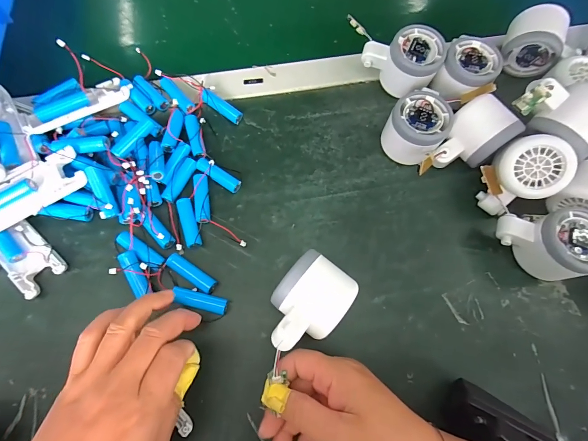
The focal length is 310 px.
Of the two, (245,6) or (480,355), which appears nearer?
(480,355)

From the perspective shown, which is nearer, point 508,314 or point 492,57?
point 508,314

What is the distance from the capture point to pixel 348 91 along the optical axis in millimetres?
373

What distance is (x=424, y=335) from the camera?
28.5cm

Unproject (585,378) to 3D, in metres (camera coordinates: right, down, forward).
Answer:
(0.261, 0.141, 0.277)

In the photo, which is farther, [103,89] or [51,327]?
[103,89]

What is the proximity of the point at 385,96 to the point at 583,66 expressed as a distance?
7.94 inches

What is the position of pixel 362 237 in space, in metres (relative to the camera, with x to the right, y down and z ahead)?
(0.069, 0.018, 0.315)

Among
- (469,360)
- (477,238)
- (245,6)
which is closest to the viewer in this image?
(469,360)

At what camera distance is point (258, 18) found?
0.411m

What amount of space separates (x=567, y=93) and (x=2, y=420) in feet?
1.846

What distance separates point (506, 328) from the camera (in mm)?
288

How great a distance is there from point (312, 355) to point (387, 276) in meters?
0.113

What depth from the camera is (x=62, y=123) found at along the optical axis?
12.59 inches

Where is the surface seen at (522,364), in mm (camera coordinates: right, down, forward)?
(206, 130, 278)

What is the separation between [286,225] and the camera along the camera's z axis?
31.7 cm

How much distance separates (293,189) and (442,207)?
160mm

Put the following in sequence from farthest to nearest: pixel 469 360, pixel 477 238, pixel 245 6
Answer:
pixel 245 6 → pixel 477 238 → pixel 469 360

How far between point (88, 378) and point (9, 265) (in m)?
0.171

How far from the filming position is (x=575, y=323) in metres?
0.292

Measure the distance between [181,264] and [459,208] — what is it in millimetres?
292

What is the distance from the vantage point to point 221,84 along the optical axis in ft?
1.199

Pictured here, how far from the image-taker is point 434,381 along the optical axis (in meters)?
0.271
